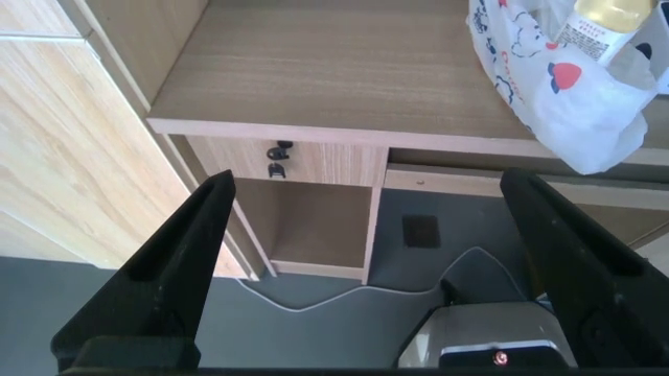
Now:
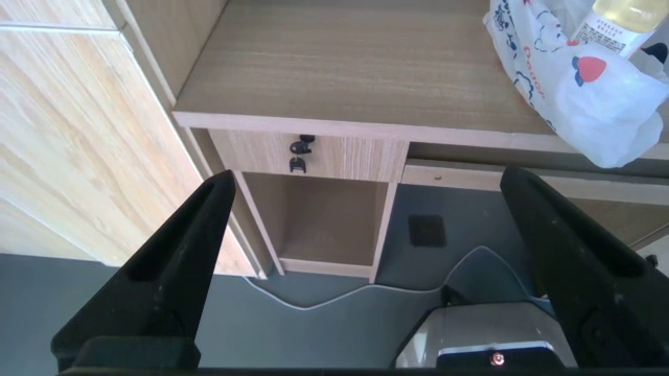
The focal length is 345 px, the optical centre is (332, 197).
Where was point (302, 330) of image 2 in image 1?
[294, 332]
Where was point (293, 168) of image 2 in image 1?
[272, 174]
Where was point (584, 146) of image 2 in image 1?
[563, 152]
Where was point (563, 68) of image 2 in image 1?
[540, 74]
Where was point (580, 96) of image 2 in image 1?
[556, 103]
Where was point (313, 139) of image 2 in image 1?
[290, 145]
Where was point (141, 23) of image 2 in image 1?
[109, 30]
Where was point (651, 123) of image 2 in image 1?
[632, 129]
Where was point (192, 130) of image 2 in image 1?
[170, 136]
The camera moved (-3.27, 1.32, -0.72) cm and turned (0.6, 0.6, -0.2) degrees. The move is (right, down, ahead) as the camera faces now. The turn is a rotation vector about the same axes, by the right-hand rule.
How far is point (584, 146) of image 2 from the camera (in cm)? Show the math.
Match in image 1: (563, 152)
Lens distortion: small
Without the rotation = (563, 152) rotated by (-0.6, -0.6, 0.2) degrees = (558, 157)
Disparity in x = 558 - 584 = -26 px
Pixels from centre = 558 - 332 = 226 px
Depth = (focal length * move right - pixels from centre * move ahead) / disparity = (345 * (-3.27) - 226 * (-0.72)) / (-26) = (-1128.15 - (-162.72)) / (-26) = -965.43 / (-26) = 37.1 cm
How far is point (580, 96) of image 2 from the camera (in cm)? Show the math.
Match in image 1: (556, 103)
Lens distortion: small
Without the rotation = (556, 103) rotated by (-0.6, -0.6, 0.2) degrees = (551, 108)
Disparity in x = 551 - 580 = -29 px
Pixels from centre = 551 - 332 = 219 px
Depth = (focal length * move right - pixels from centre * move ahead) / disparity = (345 * (-3.27) - 219 * (-0.72)) / (-29) = (-1128.15 - (-157.68)) / (-29) = -970.47 / (-29) = 33.5 cm
